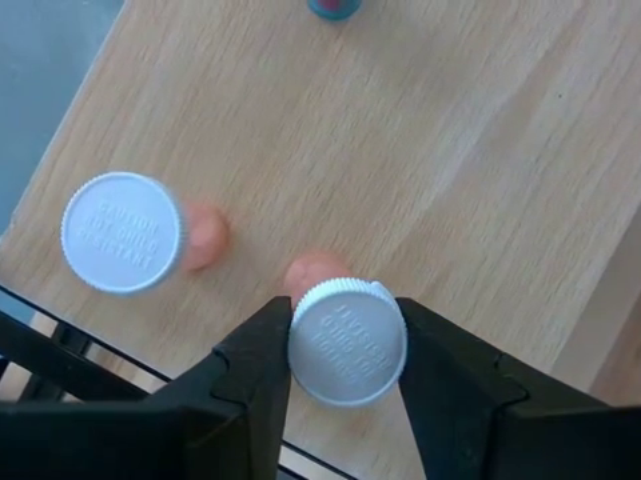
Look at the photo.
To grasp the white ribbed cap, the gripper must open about 25 mm.
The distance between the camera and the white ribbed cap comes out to 87 mm.
